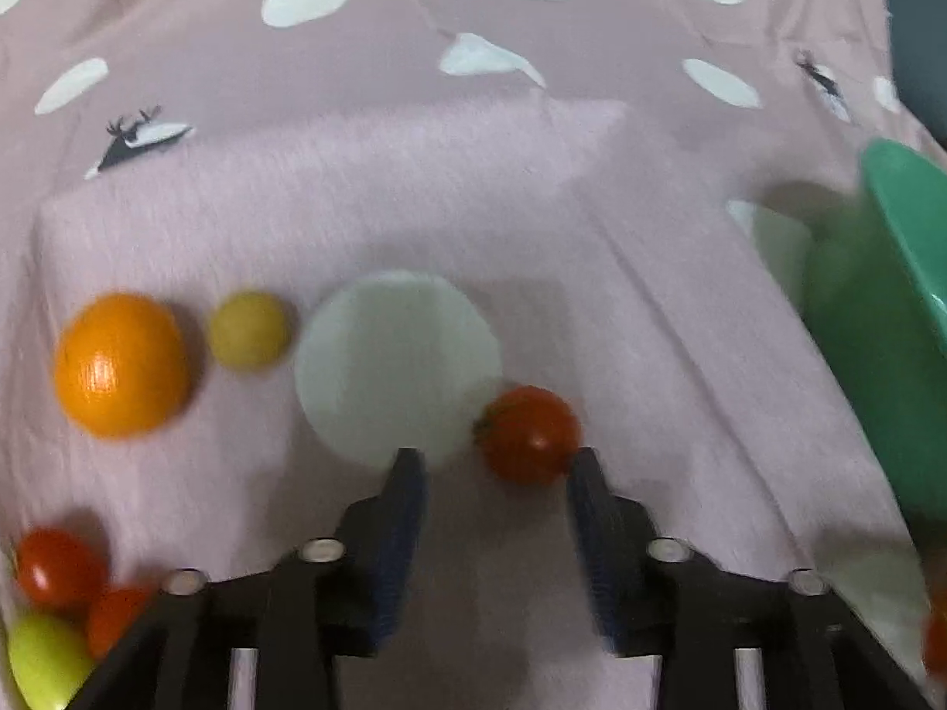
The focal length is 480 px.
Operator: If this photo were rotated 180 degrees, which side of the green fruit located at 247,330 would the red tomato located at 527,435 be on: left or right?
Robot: Left
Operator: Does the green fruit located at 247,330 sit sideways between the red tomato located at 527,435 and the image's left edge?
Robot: Yes
